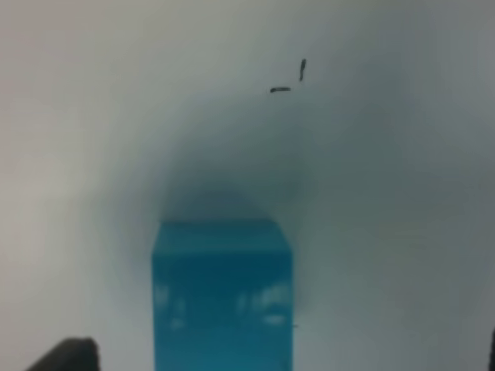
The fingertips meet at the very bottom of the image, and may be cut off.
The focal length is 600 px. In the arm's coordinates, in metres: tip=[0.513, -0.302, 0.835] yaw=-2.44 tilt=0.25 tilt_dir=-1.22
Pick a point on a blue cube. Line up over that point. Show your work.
Blue cube: pixel (223, 301)
Spot straight below the gripper: (264, 288)
Error right in the picture ≈ -0.012 m
Error up in the picture ≈ -0.003 m
Picture right, in the arm's axes = (cos(yaw), sin(yaw)) = (cos(-2.44), sin(-2.44)) = (-0.764, -0.645)
Picture up, in the arm's axes = (-sin(yaw), cos(yaw)) = (0.645, -0.764)
Move = error right * picture right + error up * picture up = -0.012 * (-0.764, -0.645) + (-0.003) * (0.645, -0.764) = (0.007, 0.010) m
Goal = tip + move = (0.513, -0.302) + (0.007, 0.010) = (0.520, -0.292) m
Length of the move = sqrt(0.007^2 + 0.010^2) = 0.012 m
Already lined up (within 0.02 m)? 0.012 < 0.02, so yes
